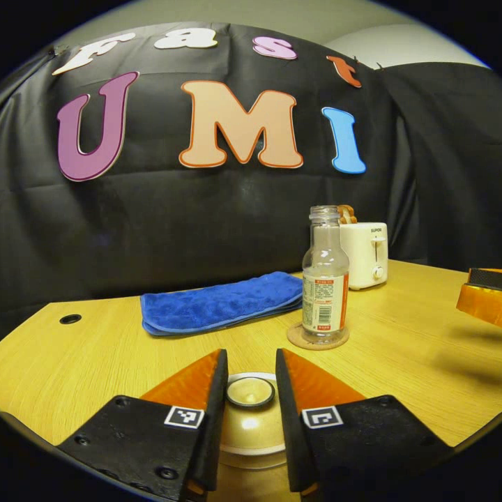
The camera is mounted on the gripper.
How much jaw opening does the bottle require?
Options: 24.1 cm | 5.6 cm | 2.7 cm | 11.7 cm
5.6 cm
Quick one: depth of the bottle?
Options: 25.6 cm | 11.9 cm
25.6 cm
